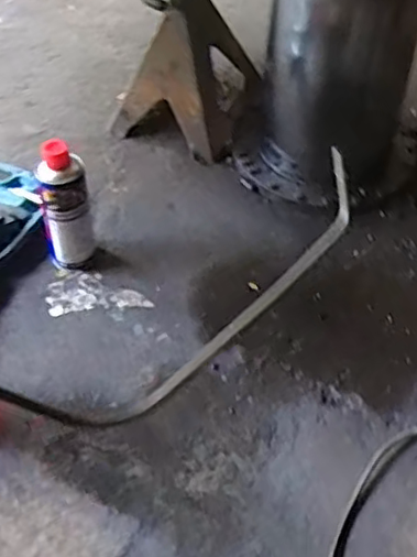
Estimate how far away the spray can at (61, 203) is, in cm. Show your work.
Edge pixels: (54, 138), (78, 268)
Physical span ≈ 19.0 cm
Apparent span = √((78 - 54)² + (268 - 138)²) = 132 px
Focal length ≈ 700 px
Depth = focal length · physical span / apparent span = 700 · 19.0 / 132 = 100.8 cm
